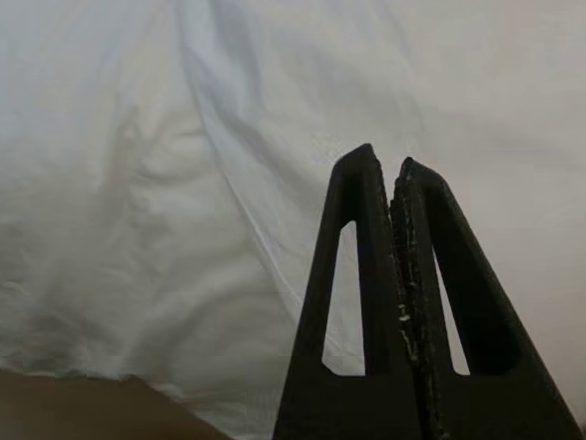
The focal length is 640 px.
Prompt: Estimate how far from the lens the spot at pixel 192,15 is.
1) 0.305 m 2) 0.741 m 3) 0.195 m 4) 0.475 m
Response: 4

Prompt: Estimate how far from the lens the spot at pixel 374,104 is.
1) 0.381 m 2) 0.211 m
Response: 1

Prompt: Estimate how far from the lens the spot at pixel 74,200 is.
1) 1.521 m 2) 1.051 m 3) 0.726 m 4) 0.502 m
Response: 4

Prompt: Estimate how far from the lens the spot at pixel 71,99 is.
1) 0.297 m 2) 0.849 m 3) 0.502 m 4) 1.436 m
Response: 3

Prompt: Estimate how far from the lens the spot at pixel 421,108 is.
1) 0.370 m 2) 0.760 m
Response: 1

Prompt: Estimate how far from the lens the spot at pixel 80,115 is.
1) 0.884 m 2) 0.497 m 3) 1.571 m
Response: 2

